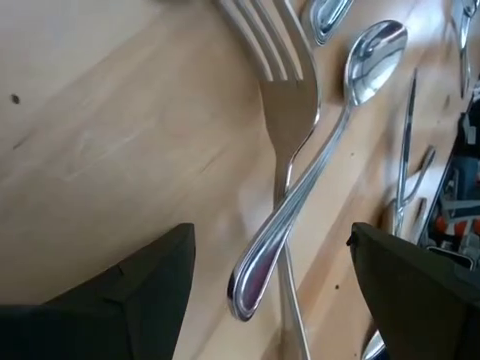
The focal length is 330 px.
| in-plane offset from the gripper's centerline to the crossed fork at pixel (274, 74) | right by 0.2 centimetres; up by 5.2 centimetres |
